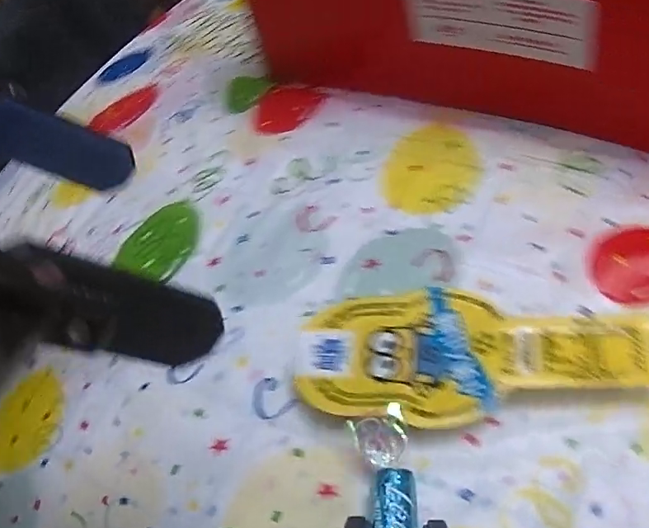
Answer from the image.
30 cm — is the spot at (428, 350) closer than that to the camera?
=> yes
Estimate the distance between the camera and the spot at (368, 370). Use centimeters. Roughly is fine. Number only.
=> 19
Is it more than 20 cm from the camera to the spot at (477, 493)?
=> no
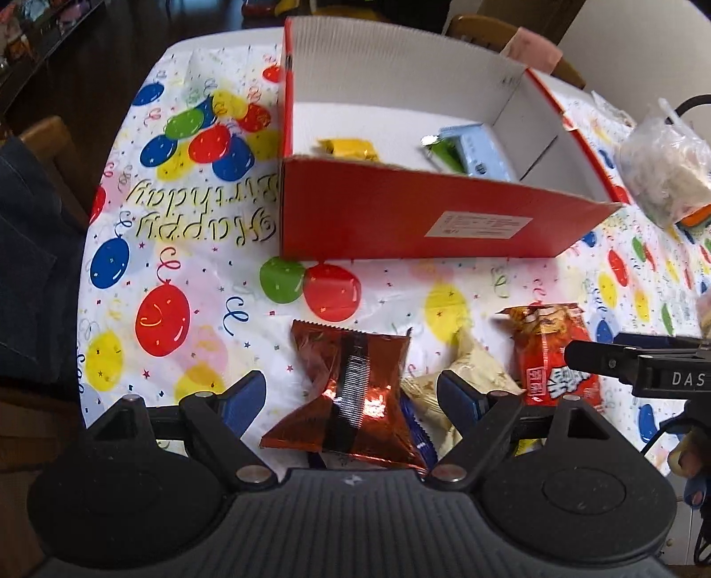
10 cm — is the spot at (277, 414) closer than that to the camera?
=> no
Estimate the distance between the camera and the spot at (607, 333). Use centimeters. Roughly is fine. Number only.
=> 29
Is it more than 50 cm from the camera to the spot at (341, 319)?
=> no
